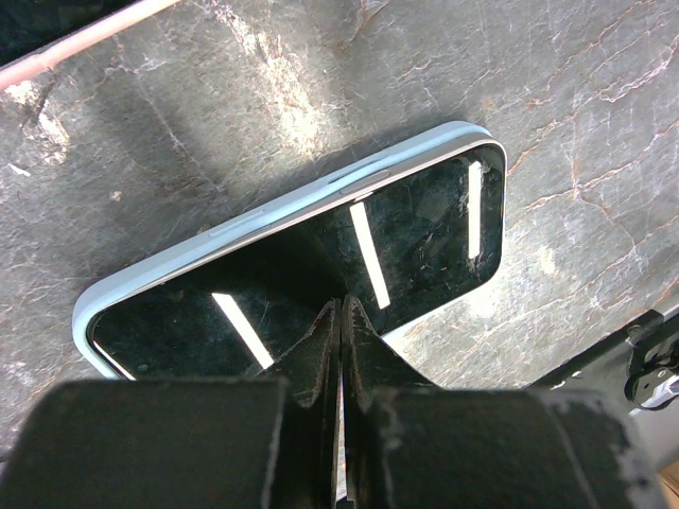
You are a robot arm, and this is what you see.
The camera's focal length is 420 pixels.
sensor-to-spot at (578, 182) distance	7.6 inches.
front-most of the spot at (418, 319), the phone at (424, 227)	The phone at (424, 227).
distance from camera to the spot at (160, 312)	4.9 inches.
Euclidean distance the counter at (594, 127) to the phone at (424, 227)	3.9 inches.
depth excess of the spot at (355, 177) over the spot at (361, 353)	1.5 inches.
